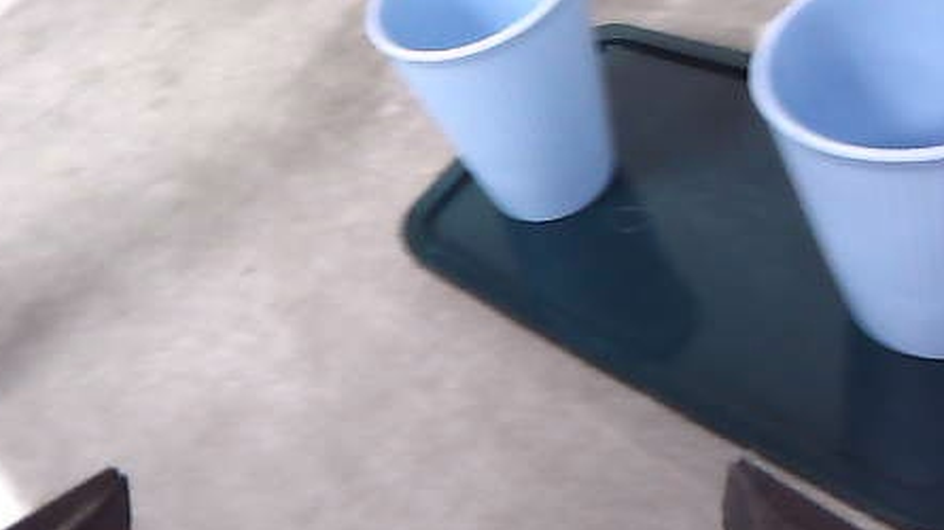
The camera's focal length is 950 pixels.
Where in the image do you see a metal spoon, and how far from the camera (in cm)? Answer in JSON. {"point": null, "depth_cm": null}
Quick one: lateral offset from the jaws to the tray at (665, 321)? I need it in cm. Answer in JSON. Use signs: + is right. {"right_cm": 8.9}
